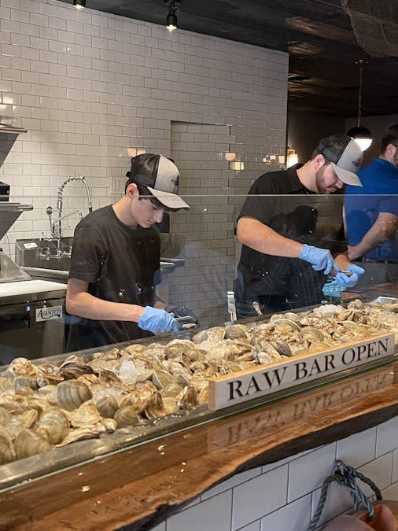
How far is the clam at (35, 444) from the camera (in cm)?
99.5
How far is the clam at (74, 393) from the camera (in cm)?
116.1
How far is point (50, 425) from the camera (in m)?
1.04
